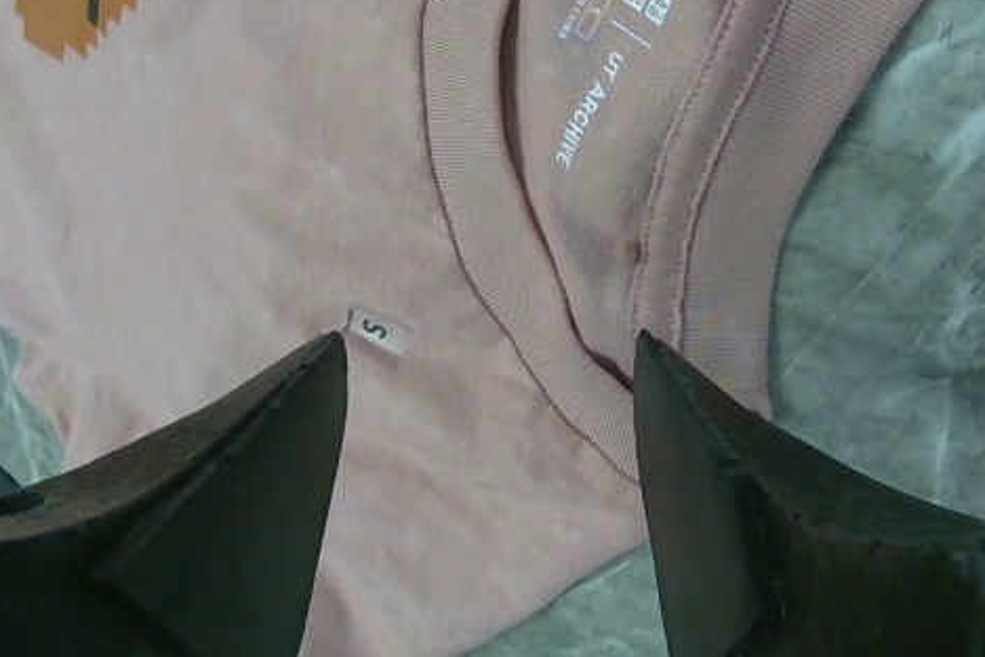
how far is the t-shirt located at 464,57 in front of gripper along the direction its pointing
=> 6.8cm.
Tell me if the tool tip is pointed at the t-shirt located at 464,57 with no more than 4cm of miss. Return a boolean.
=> True
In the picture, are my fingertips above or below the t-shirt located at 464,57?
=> Below.
